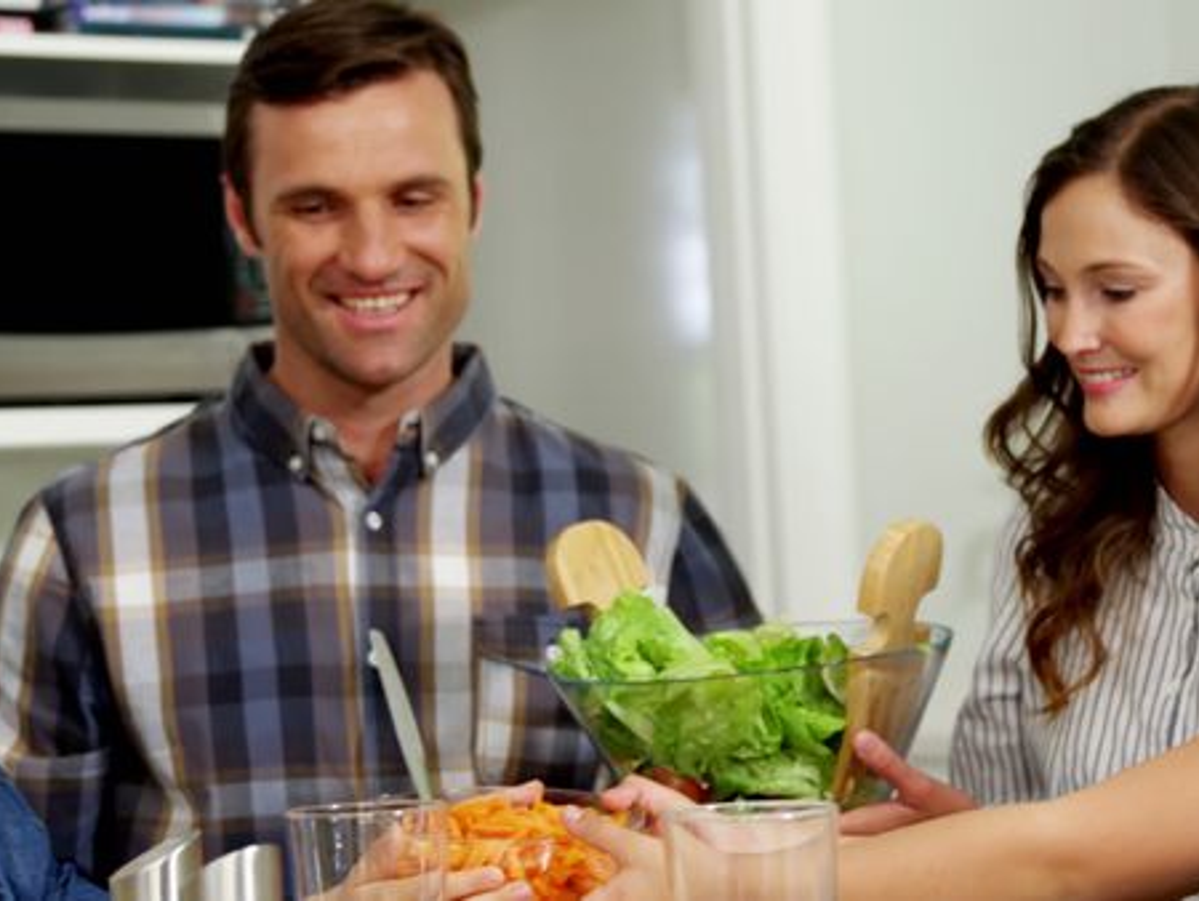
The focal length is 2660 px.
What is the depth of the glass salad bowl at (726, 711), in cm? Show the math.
Edge pixels: (548, 676), (930, 699)
True size: about 23.8 cm
Apparent size = sqrt((930 - 548)^2 + (699 - 676)^2) = 383 px
Depth = focal length * true size / apparent size = 2660 * 23.8 / 383 = 165.3 cm
